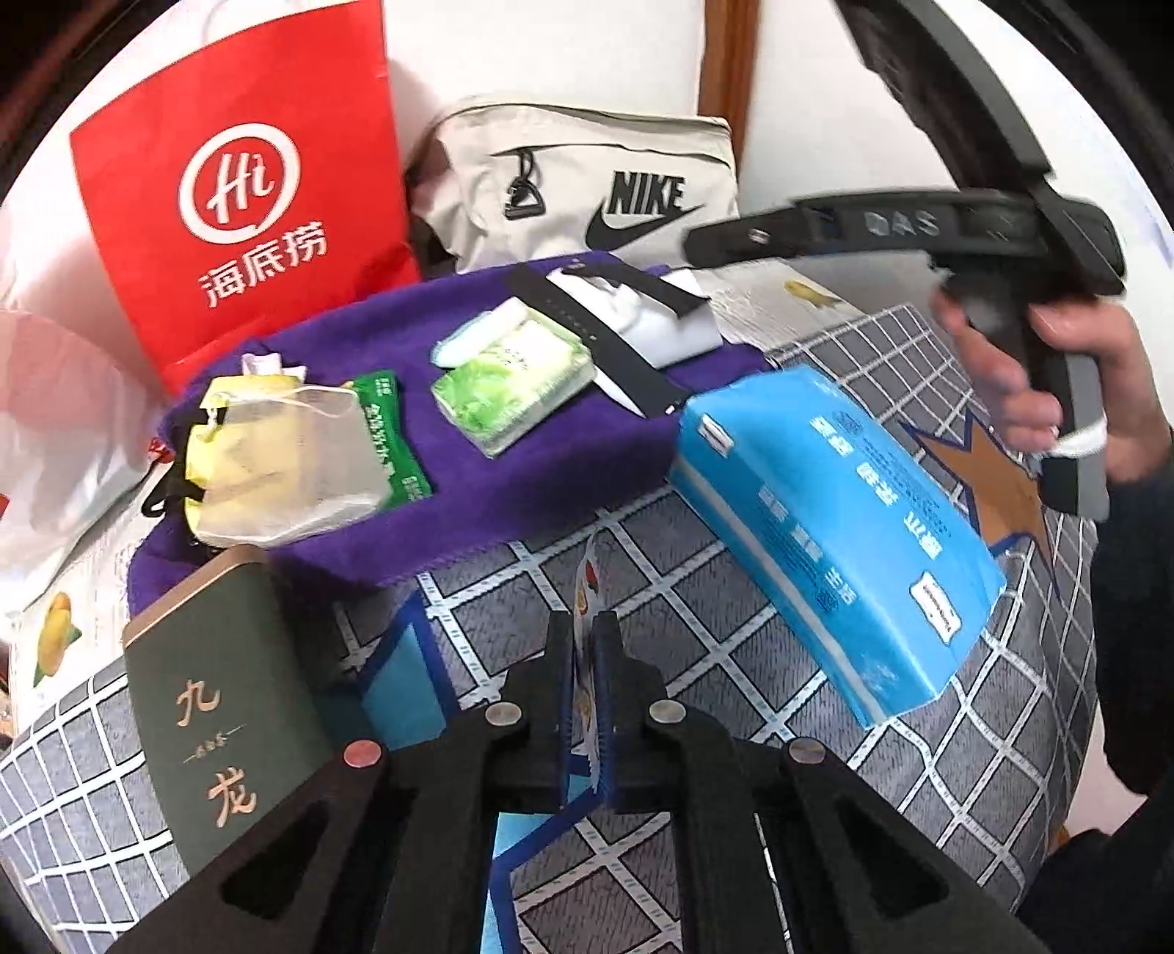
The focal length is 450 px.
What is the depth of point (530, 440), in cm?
23.1
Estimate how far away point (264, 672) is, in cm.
10.2
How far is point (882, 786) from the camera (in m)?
0.132
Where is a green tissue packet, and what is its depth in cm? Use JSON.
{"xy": [536, 365], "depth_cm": 21.7}
